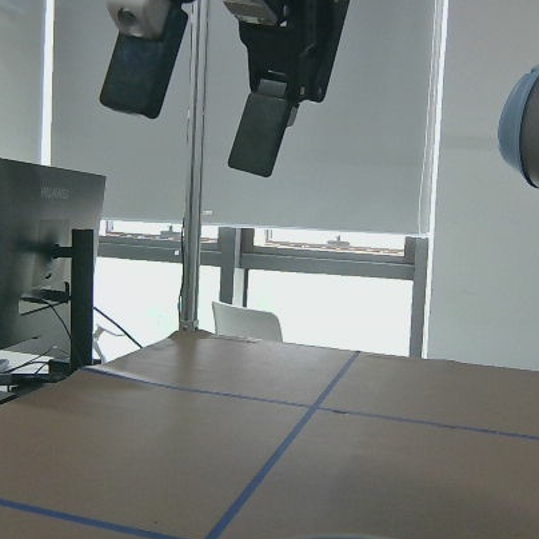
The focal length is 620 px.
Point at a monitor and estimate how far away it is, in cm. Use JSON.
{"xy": [16, 211], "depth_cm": 103.0}
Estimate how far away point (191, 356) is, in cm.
115.9
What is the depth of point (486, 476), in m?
0.70
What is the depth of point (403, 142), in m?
2.55
